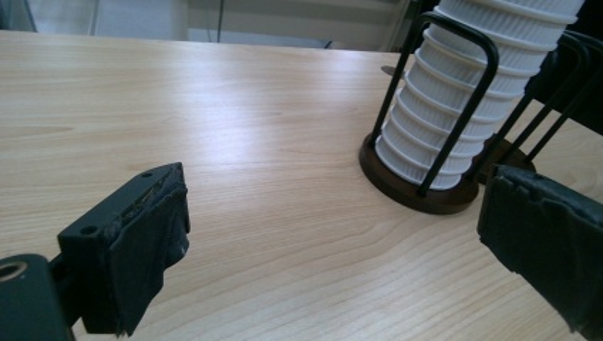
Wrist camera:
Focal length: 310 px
1. How far is point x=551, y=273 from me, looking through this camera, in mm?
69mm
2. How much farther away does point x=226, y=145 sit than point x=499, y=213, in mm?
172mm
3. Is the camera closer to point x=407, y=84 than to point x=404, y=311?
no
4. please estimate depth for point x=470, y=318
I need it in mm.
178mm
5. Find the real distance, not the image one, between point x=226, y=145 and point x=404, y=311. I need it in mm.
176mm
6. Depth of point x=363, y=313 from the viewer, in mm?
167mm
7. How distant is point x=407, y=84 from point x=470, y=318, in mm?
160mm
